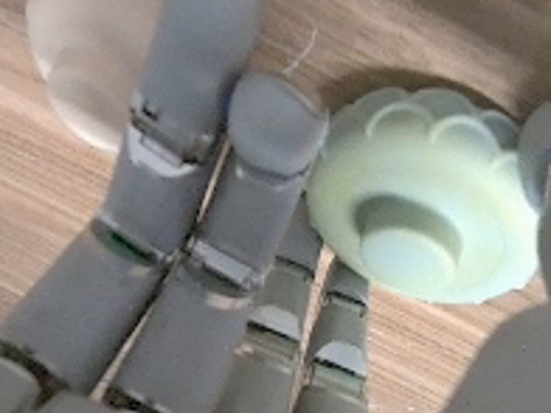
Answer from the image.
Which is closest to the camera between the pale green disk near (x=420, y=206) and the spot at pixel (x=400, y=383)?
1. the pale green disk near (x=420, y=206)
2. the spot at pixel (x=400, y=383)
1
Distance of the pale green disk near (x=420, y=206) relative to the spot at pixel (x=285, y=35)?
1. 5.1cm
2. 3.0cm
1
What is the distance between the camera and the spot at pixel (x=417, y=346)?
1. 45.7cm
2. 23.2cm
2
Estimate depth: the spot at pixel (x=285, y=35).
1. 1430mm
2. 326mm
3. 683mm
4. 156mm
4
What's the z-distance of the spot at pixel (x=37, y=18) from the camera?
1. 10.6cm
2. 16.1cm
2
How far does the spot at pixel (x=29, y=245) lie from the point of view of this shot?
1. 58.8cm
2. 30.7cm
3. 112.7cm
2
